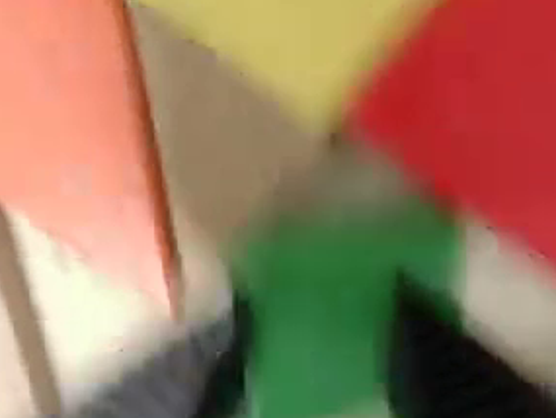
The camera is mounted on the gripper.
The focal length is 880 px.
Q1. Point x=369, y=376 is less than 7.7 centimetres from camera, true?
A) No
B) Yes
A1. A)

Q2. Tell me how far into the scene point x=254, y=252 sits, measured from the camera.
A) 13 centimetres
B) 23 centimetres
C) 4 centimetres
D) 7 centimetres
A2. A)

Q3. is point x=307, y=127 further away than 20 centimetres from cam
A) Yes
B) No
A3. B)

Q4. i need the depth for point x=129, y=268
A) 13 centimetres
B) 7 centimetres
C) 4 centimetres
D) 2 centimetres
A4. A)

Q5. Let me know the depth of point x=297, y=219.
A) 22 centimetres
B) 13 centimetres
C) 7 centimetres
D) 40 centimetres
A5. B)

Q6. I'd like the distance from the camera to point x=551, y=79.
A) 5 centimetres
B) 23 centimetres
C) 11 centimetres
D) 2 centimetres
A6. C)

Q7. Between point x=551, y=79 and point x=254, y=252, how far is it?
A) 3 centimetres
B) 14 centimetres
C) 8 centimetres
D) 5 centimetres
A7. D)

Q8. What's the depth of point x=340, y=163 in this frame?
A) 21 centimetres
B) 12 centimetres
A8. B)

